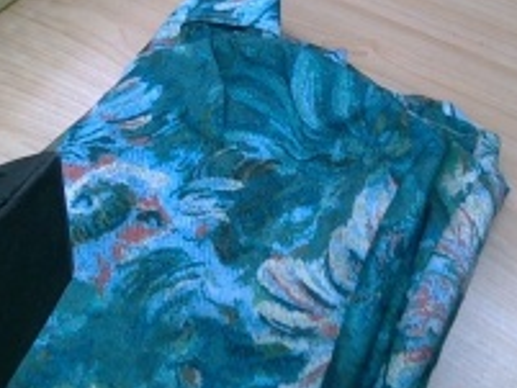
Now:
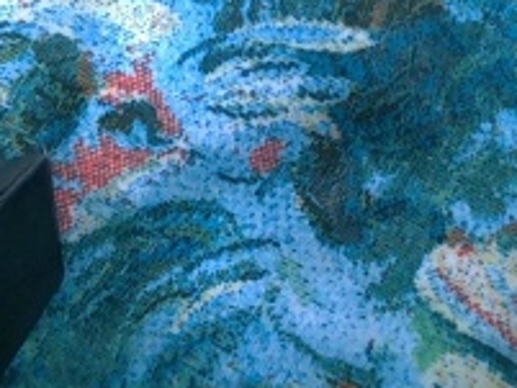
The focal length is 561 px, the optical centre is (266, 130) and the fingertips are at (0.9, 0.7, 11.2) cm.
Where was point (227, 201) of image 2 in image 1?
[186, 248]
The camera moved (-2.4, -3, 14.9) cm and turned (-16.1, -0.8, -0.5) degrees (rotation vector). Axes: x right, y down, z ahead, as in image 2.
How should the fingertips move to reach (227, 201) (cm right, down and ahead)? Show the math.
Same point in image 1: (186, 248)
Lens distortion: small
With the camera's turn undone = (186, 248) rotated by (16.1, 0.8, 0.5) degrees = (195, 88)
Disparity in y = 88 - 201 = -113 px
Pixels from centre = 88 - 130 = -42 px
Depth = (focal length * move down - pixels from centre * move ahead) / disparity = (561 * (-3) - (-42) * 14.9) / (-113) = (-1683 - (-625.8)) / (-113) = -1057.2 / (-113) = 9.4 cm
Right of the camera = (x - centre x) * depth / focal length = (227 - 266) * 9.4 / 561 = -0.7 cm
Down from the camera = (y - centre y) * depth / focal length = (201 - 130) * 9.4 / 561 = 1.2 cm
Offset = (right, down, depth) - fingertips = (-0.7, 1.2, 9.4) - (0.9, 0.7, 11.2) = (-1.6, 0.5, -1.8) cm
Would closing now pinch that exact spot? yes
